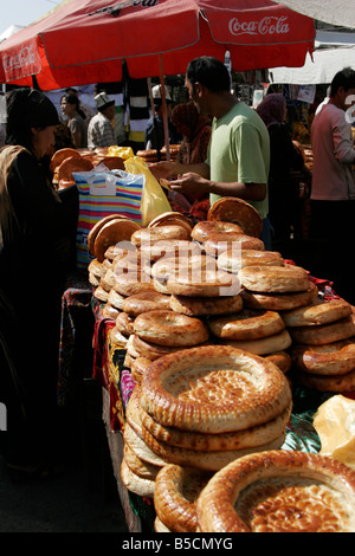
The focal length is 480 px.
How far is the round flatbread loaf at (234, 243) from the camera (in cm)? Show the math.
Opposite edges: (203, 250), (262, 241)
Real size ≈ 31.4 cm
Size in the image = sqrt((262 - 203)^2 + (250 - 241)^2) = 60 px
Distance = focal length * real size / size in the image = 480 * 31.4 / 60 = 251.2 cm
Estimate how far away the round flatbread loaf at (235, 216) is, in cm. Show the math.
Opposite edges: (210, 207), (262, 226)
Real size ≈ 37.0 cm
Size in the image = sqrt((262 - 210)^2 + (226 - 207)^2) = 55 px
Distance = focal length * real size / size in the image = 480 * 37.0 / 55 = 322.9 cm
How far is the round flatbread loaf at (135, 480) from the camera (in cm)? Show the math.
Opposite edges: (120, 471), (153, 494)
Real size ≈ 12.4 cm
Size in the image = sqrt((153 - 120)^2 + (494 - 471)^2) = 40 px
Distance = focal length * real size / size in the image = 480 * 12.4 / 40 = 148.8 cm
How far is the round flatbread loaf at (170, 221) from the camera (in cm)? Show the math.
Opposite edges: (150, 222), (192, 230)
Real size ≈ 28.2 cm
Size in the image = sqrt((192 - 150)^2 + (230 - 222)^2) = 43 px
Distance = focal length * real size / size in the image = 480 * 28.2 / 43 = 314.8 cm
